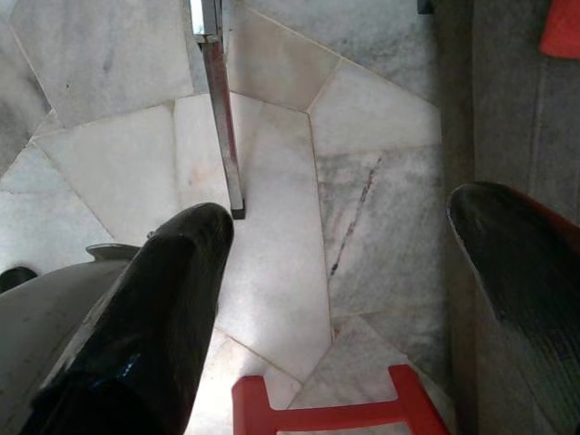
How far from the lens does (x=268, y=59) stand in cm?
60.8

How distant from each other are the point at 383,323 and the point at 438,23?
0.515 metres

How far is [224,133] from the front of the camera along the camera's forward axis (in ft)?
1.423

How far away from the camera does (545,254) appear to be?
67 millimetres

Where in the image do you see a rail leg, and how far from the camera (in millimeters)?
(222, 125), 421 millimeters

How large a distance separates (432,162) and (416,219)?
10.2 cm

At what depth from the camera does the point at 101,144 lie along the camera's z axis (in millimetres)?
600

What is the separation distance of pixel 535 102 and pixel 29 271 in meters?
0.718

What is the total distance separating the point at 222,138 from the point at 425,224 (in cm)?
39.3

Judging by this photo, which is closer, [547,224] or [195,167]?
[547,224]

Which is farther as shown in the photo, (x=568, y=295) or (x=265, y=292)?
(x=265, y=292)

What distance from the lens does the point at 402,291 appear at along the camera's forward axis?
665 millimetres

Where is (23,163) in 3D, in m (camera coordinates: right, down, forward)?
(-0.421, -0.086, 0.594)

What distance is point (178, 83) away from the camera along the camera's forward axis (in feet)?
1.965

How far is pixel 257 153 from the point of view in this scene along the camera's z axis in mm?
621

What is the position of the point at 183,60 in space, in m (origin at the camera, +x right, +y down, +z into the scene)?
(-0.169, -0.249, 0.596)

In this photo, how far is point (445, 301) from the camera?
2.210ft

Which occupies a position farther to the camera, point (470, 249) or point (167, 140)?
point (167, 140)
